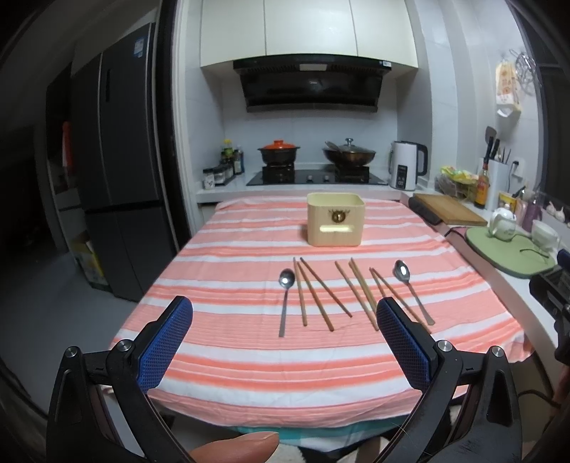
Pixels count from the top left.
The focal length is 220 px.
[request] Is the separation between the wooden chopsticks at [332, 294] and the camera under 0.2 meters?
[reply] no
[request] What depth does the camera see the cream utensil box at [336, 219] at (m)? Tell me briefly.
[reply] Maybe 0.586 meters.
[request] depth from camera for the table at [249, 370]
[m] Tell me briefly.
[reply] That's 0.286 meters.
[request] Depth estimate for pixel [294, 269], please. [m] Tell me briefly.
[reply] That's 0.534 meters.
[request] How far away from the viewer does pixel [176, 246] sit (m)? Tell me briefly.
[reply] About 1.125 meters from the camera.
